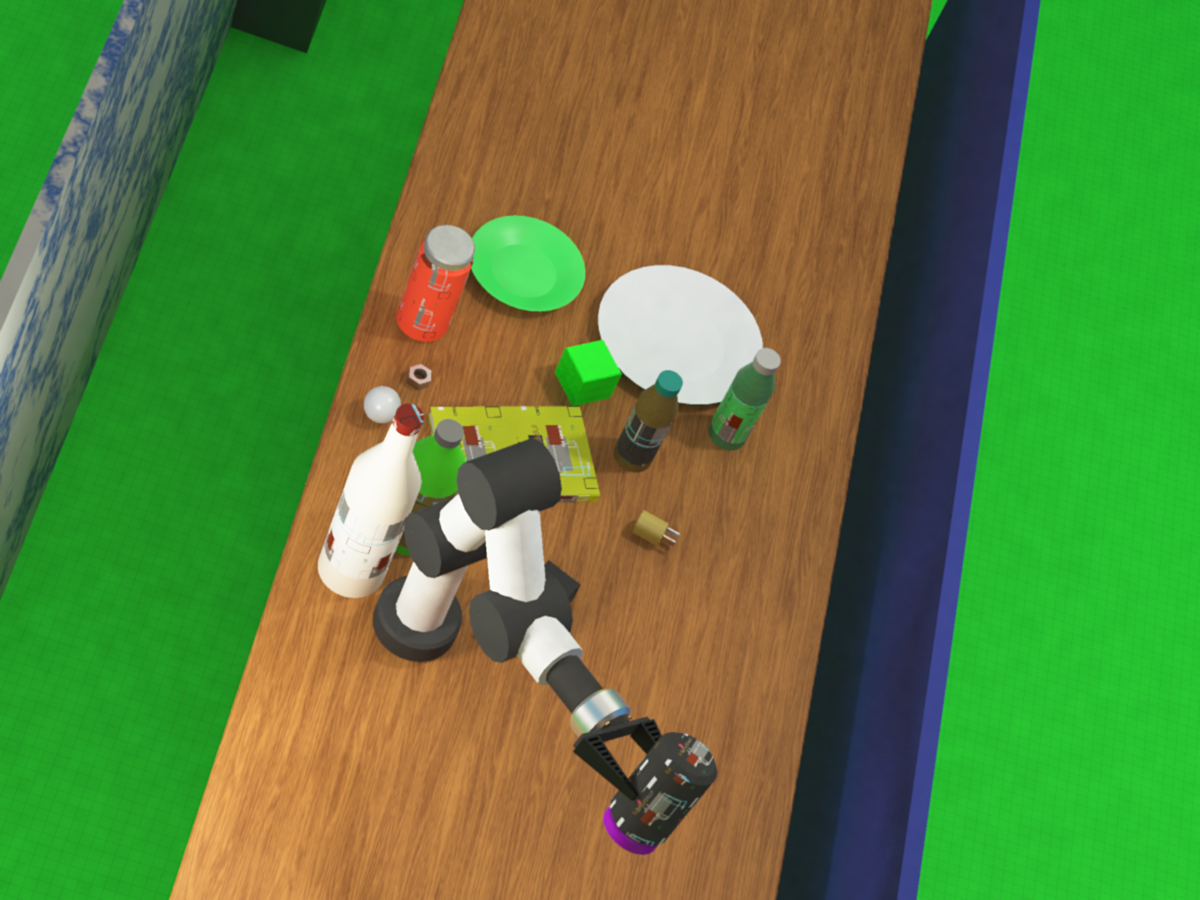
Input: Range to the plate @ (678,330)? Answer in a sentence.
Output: It's about 3.43 meters away.
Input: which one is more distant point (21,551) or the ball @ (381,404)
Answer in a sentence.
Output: Point (21,551) is further.
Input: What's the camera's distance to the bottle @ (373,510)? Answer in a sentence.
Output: I'd estimate 2.95 meters.
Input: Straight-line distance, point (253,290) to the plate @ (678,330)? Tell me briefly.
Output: Somewhere around 0.99 meters.
